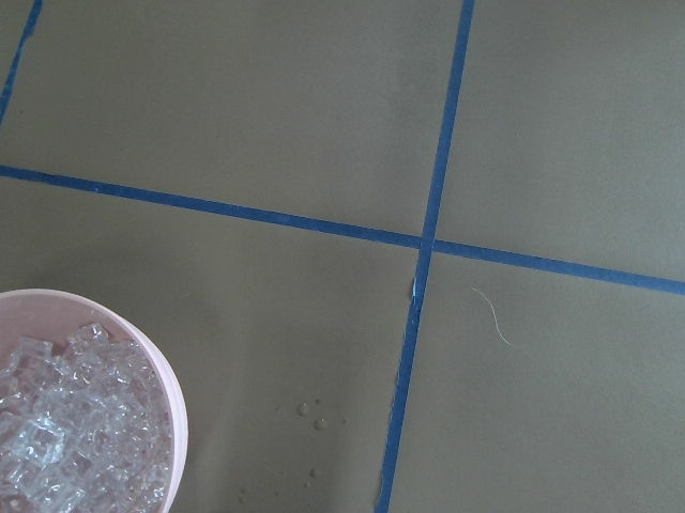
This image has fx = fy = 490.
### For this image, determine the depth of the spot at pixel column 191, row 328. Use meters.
0.406 m or so.

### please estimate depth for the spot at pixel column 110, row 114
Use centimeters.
I'd estimate 44.7 cm.

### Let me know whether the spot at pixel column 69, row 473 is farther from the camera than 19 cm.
yes

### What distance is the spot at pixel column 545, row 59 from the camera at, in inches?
17.0 in or so.

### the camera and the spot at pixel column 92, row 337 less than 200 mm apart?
no

